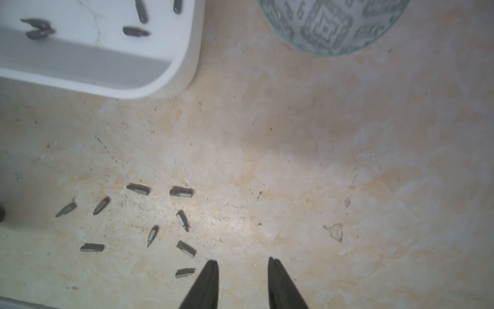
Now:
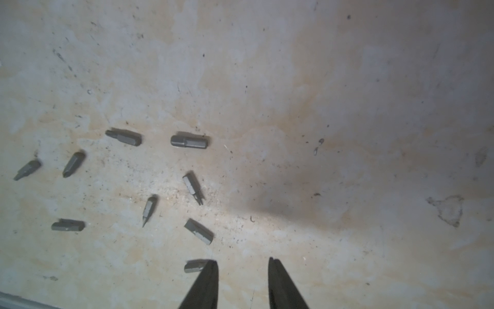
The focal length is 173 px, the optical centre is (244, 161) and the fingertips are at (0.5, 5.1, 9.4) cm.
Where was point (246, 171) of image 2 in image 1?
[217, 210]
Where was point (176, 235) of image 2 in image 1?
[170, 252]
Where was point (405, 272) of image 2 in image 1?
[316, 271]
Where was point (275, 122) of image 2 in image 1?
[233, 182]
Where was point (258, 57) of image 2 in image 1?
[223, 146]
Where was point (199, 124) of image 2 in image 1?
[187, 182]
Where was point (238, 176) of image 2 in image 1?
[212, 213]
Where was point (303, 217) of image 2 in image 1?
[253, 238]
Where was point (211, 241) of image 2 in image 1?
[194, 255]
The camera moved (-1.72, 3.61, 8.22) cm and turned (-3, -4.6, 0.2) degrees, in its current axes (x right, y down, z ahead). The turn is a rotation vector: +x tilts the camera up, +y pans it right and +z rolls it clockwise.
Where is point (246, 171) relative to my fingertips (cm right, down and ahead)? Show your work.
Match in image 1: (217, 210)
Lens distortion: small, but non-square pixels can throw off triangulation
Depth ≈ 12.7 cm
Right of the camera = (x - centre x) × depth / focal length = (246 - 244) × 12.7 / 173 = 0.1 cm
Down from the camera = (y - centre y) × depth / focal length = (171 - 161) × 12.7 / 173 = 0.7 cm
Offset = (right, down, depth) - fingertips = (0.1, 0.7, 12.7) - (0.5, 5.1, 9.4) = (-0.4, -4.4, 3.3) cm
If I closed now, would that point be between the fingertips? no
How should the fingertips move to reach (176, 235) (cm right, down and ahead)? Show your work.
Match in image 1: (170, 252)
Lens distortion: small
With the camera's turn undone = (170, 252) rotated by (3, 4.6, -0.2) degrees = (188, 238)
Shift in x = 188 - 176 = 12 px
Pixels from centre = 188 - 244 = -56 px
Depth = (focal length × move right - pixels from centre × move ahead) / shift = (173 × (-1.72) - (-56) × 8.22) / 12 = (-297.56 - (-460.32)) / 12 = 162.76 / 12 = 13.6 cm
Right of the camera ≈ -5.3 cm
Down from the camera ≈ 5.3 cm
Offset = (right, down, depth) - fingertips = (-5.3, 5.3, 13.6) - (0.5, 5.1, 9.4) = (-5.8, 0.2, 4.2) cm
If I closed now, would that point be between the fingertips? no
